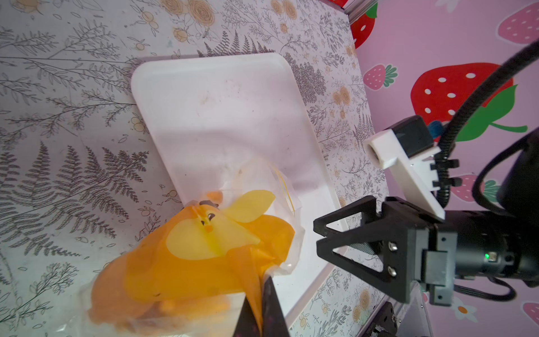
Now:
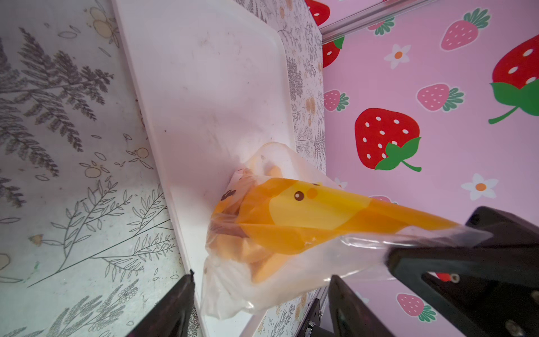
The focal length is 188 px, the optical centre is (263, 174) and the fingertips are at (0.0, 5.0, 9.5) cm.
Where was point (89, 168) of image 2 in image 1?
[143, 210]
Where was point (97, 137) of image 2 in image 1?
[145, 191]
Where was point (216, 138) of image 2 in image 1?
[227, 167]
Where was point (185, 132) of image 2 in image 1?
[200, 170]
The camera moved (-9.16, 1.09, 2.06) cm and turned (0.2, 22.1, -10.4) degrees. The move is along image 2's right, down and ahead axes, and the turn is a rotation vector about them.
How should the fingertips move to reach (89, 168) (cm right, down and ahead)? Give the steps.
Match in image 1: (143, 210)
Lens distortion: small
Corrected for the turn = (143, 210) rotated by (-0.2, -22.1, 10.4) degrees = (-10, 186)
Disparity in x = -10 − 89 = -99 px
Pixels from centre = -10 − 263 = -273 px
Depth = (focal length × move right − pixels from centre × move ahead) ÷ disparity = (188 × (-9.16) − (-273) × 2.06) ÷ (-99) = (-1722.08 − (-562.38)) ÷ (-99) = -1159.7 ÷ (-99) = 11.7 cm
Right of the camera = (x − centre x) × depth ÷ focal length = (89 − 263) × 11.7 ÷ 188 = -10.8 cm
Down from the camera = (y − centre y) × depth ÷ focal length = (168 − 174) × 11.7 ÷ 188 = -0.4 cm
Offset = (right, down, depth) − fingertips = (-10.8, -0.4, 11.7) − (0.0, 5.0, 9.5) = (-10.8, -5.4, 2.2) cm
Is that point where the fingertips would close? no
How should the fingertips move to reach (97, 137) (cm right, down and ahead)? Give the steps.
Match in image 1: (145, 191)
Lens distortion: small
Corrected for the turn = (145, 191) rotated by (-0.2, -22.1, 10.4) degrees = (0, 160)
Disparity in x = 0 − 97 = -97 px
Pixels from centre = 0 − 263 = -263 px
Depth = (focal length × move right − pixels from centre × move ahead) ÷ disparity = (188 × (-9.16) − (-263) × 2.06) ÷ (-97) = (-1722.08 − (-541.78)) ÷ (-97) = -1180.3 ÷ (-97) = 12.2 cm
Right of the camera = (x − centre x) × depth ÷ focal length = (97 − 263) × 12.2 ÷ 188 = -10.8 cm
Down from the camera = (y − centre y) × depth ÷ focal length = (137 − 174) × 12.2 ÷ 188 = -2.4 cm
Offset = (right, down, depth) − fingertips = (-10.8, -2.4, 12.2) − (0.0, 5.0, 9.5) = (-10.8, -7.4, 2.7) cm
Is that point where the fingertips would close? no
